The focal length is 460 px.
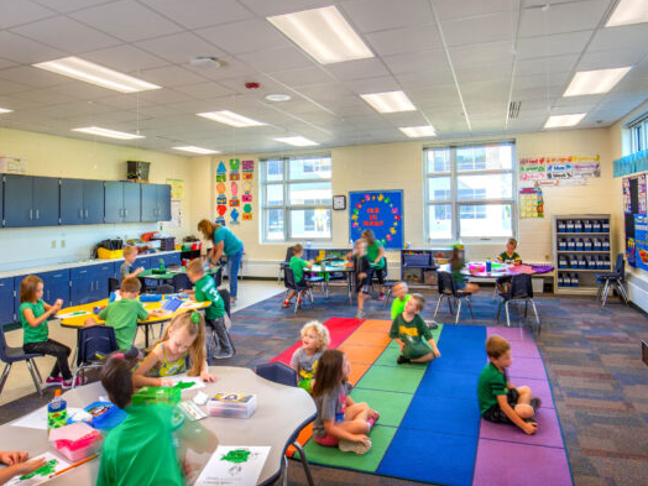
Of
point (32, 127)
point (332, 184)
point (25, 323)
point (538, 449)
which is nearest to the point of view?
point (538, 449)

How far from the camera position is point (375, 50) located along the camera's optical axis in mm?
4549

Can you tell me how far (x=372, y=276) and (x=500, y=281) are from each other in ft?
7.60

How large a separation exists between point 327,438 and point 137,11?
11.6 ft

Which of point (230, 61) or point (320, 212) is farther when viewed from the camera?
point (320, 212)

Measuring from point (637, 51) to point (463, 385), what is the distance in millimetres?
3891

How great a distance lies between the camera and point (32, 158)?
27.0 ft

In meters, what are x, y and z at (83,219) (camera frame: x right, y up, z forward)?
(-4.49, 0.43, 8.64)

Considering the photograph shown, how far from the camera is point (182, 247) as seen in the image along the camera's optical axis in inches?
432

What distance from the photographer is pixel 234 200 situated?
12027mm

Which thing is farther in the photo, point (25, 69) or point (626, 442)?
point (25, 69)

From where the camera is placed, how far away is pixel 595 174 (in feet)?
29.6

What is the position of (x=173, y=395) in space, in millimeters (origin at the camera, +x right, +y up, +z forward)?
(-810, -824, 2449)

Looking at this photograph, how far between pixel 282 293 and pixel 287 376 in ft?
23.2

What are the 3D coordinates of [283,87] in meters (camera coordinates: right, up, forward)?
(-0.50, 1.94, 5.77)

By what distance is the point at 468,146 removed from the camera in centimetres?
1010

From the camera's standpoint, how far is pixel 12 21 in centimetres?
373

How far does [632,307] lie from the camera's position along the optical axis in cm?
737

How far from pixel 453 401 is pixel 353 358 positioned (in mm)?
1538

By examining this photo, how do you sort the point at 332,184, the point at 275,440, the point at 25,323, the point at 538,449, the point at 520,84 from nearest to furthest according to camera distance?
the point at 275,440 → the point at 538,449 → the point at 25,323 → the point at 520,84 → the point at 332,184

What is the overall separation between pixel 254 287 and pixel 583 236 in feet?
23.2

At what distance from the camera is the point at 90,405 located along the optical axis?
2.37 metres

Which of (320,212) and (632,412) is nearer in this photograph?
(632,412)
